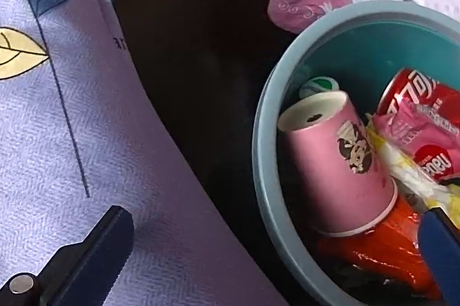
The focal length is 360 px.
Q: Would shoving the pink paper cup rightward bring it closer to the middle of the picture?
A: no
Q: I want a half-size crop that includes the pink paper cup. Which half do I discard, left or right?
A: left
Q: To tow the round teal trash bin at (362, 42) further from the centre of the photo, which side of it should the rope be tied to, left or right?
A: right
